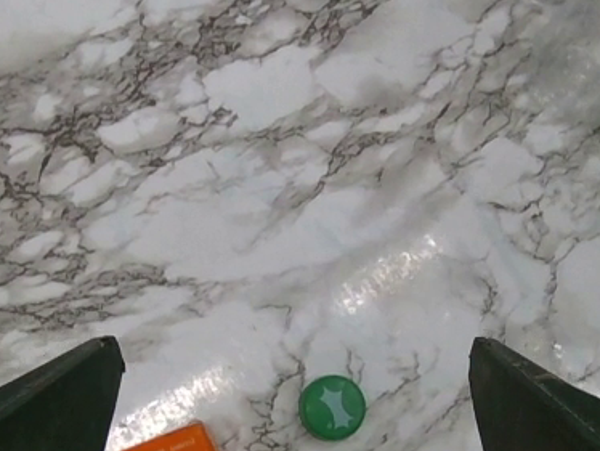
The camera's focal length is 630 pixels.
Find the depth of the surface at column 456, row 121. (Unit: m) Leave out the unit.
0.338
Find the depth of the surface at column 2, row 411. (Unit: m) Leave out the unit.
0.098
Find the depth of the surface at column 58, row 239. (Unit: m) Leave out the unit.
0.303
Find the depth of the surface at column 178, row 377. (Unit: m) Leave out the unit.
0.286
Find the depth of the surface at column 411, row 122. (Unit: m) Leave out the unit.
0.336
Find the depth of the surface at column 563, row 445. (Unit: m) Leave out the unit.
0.090
